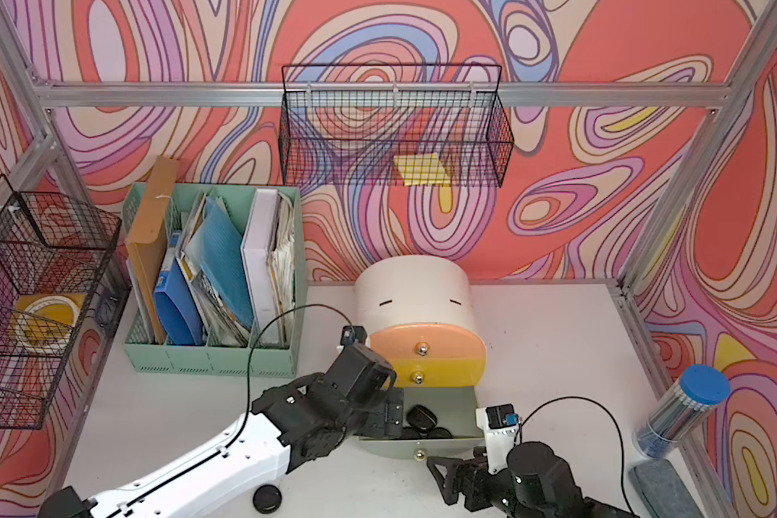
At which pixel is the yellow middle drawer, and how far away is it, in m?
(416, 373), 0.899 m
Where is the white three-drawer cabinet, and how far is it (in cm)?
(422, 322), 83.0 cm
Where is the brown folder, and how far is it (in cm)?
(146, 249), 83.2 cm
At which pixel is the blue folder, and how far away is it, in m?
(174, 306), 0.932 m
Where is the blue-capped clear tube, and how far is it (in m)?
(660, 432), 0.902 m
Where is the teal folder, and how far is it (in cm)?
(215, 237), 95.1 cm
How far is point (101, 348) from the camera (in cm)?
117.2
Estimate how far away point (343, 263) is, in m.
1.22
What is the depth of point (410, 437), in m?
0.95
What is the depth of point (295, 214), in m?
0.97
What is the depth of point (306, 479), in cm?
92.1
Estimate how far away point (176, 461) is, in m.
0.49
